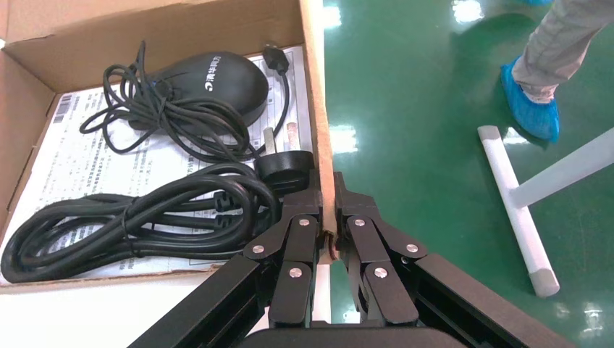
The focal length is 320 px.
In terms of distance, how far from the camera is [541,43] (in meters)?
0.777

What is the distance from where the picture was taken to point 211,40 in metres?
0.281

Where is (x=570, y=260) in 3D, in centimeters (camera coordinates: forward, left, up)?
(75.1, -62.9, -20.0)

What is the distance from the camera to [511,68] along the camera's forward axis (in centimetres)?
91.7

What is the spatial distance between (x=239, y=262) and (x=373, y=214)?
54mm

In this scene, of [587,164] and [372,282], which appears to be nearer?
[372,282]

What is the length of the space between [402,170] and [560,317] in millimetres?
486

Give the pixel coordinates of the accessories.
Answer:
(192, 114)

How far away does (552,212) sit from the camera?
79.5cm

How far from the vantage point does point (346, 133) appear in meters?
0.909

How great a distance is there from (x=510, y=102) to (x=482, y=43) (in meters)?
0.244

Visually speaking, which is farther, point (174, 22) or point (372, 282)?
point (174, 22)

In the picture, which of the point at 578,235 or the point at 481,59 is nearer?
the point at 578,235

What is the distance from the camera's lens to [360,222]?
0.373 feet

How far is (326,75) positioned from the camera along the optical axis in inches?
38.88

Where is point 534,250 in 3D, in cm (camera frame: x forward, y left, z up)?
(72.2, -52.1, -16.8)

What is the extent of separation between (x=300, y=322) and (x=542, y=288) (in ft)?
2.798

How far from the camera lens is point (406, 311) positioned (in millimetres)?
75
